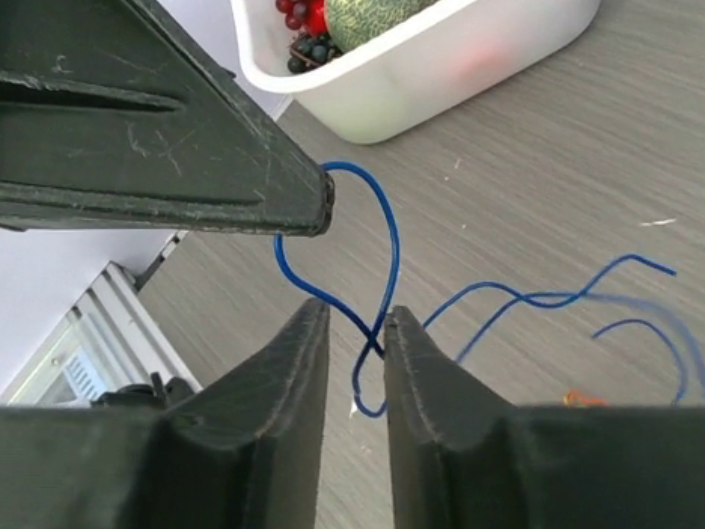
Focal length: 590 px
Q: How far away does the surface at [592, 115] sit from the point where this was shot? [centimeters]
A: Close to 51.0 centimeters.
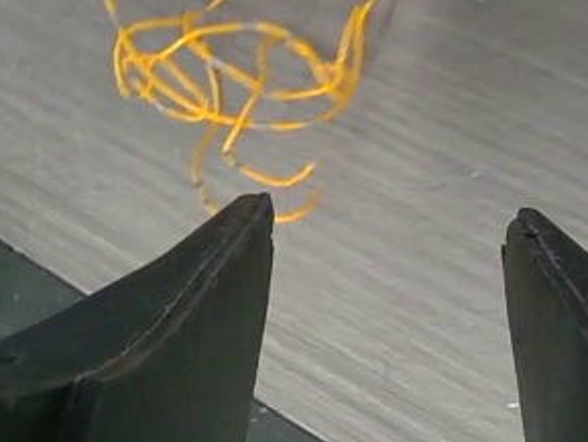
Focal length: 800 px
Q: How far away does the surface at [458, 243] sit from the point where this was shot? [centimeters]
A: Close to 22.6 centimeters.
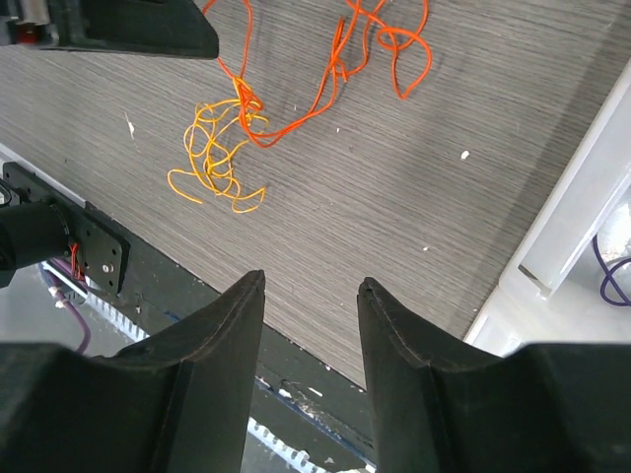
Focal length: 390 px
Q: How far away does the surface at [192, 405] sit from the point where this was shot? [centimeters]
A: Close to 6.4 centimeters.
